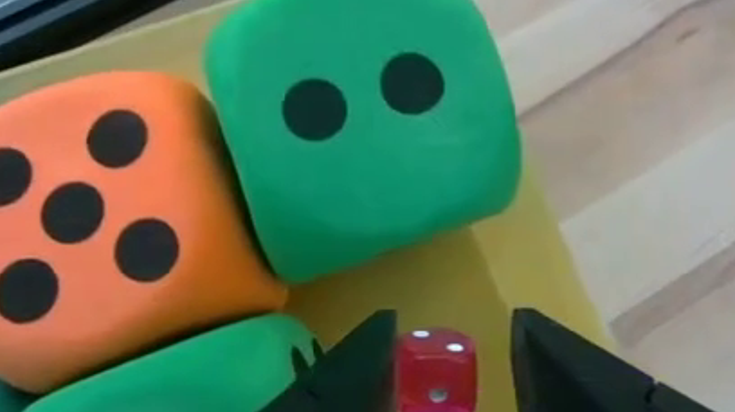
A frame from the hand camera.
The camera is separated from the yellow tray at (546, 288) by 23.0 cm.
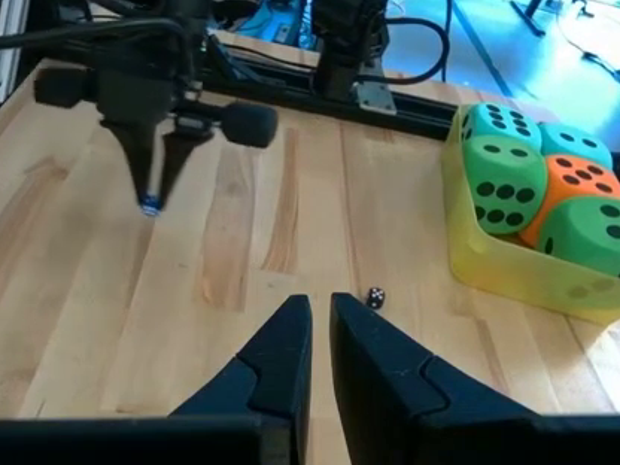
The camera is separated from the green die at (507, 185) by 48.3 cm.
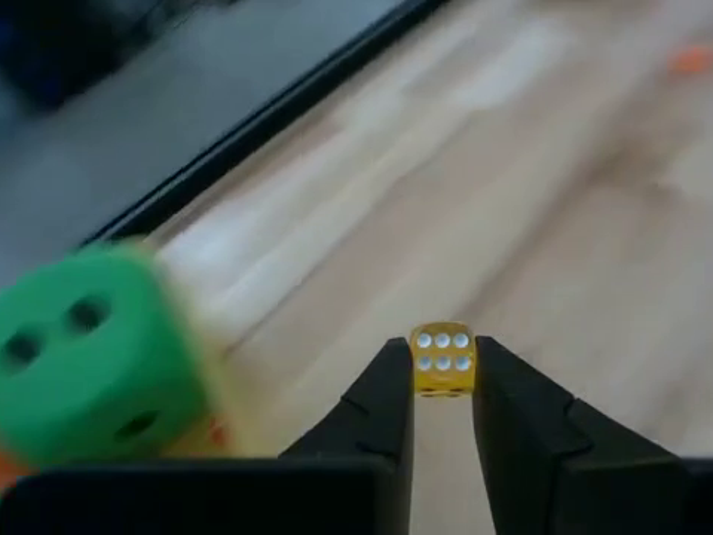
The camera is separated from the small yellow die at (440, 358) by 10.5 cm.
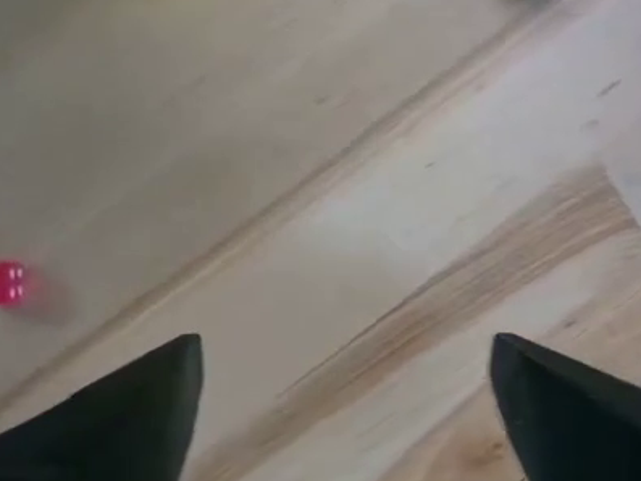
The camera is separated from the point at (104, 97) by 17.2 cm.
